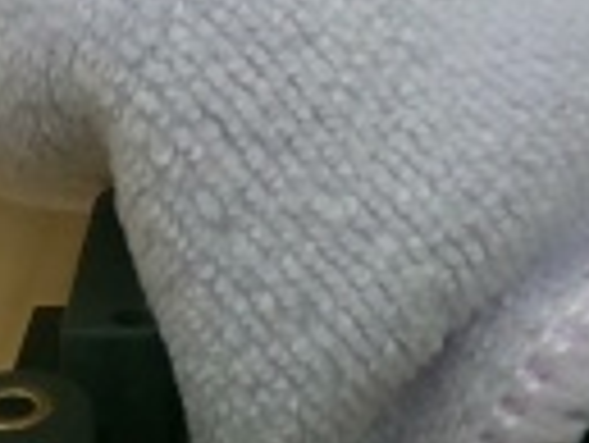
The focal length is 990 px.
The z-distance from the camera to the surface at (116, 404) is 8 centimetres.
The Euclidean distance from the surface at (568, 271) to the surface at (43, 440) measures 4 centimetres.
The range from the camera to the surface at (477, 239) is 8 centimetres.
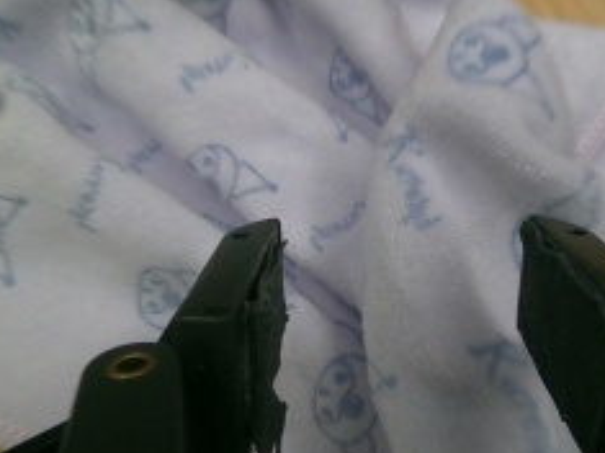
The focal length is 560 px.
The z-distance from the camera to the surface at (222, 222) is 17 centimetres.
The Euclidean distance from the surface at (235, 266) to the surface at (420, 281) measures 4 centimetres.
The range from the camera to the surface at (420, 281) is 11 centimetres.
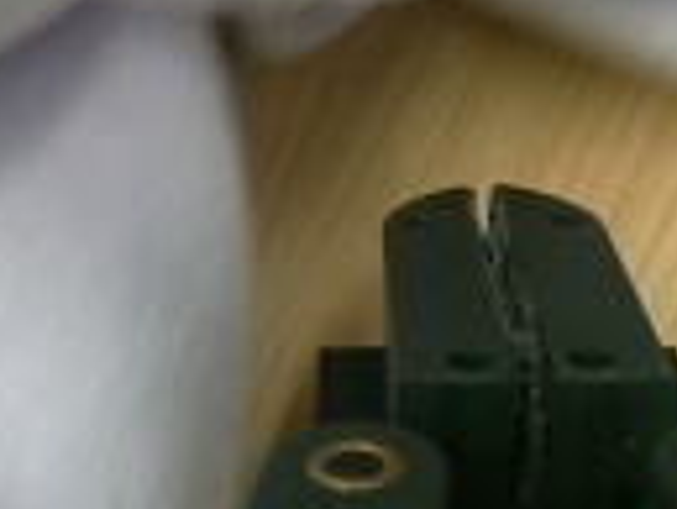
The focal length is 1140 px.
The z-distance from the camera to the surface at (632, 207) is 14 centimetres.
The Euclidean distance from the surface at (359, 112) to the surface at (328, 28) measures 1 centimetre.
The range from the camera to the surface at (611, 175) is 14 centimetres.
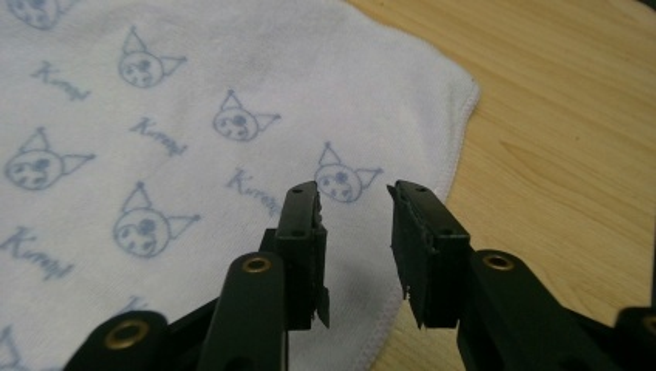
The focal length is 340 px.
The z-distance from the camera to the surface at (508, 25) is 22 centimetres.
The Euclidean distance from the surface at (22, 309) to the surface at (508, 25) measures 29 centimetres.
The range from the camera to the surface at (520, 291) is 6 centimetres.
